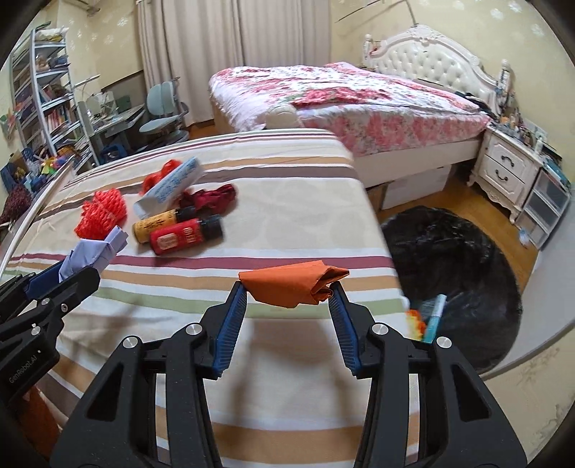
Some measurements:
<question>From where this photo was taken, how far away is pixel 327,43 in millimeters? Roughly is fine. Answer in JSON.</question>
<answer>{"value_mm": 2245}</answer>
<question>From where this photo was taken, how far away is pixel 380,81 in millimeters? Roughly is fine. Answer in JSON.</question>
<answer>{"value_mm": 1292}</answer>
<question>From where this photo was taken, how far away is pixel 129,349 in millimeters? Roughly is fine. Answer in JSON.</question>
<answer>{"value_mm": 56}</answer>
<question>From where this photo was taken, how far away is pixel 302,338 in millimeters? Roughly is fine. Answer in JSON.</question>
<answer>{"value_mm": 131}</answer>
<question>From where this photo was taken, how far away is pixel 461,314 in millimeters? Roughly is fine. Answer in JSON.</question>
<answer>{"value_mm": 263}</answer>
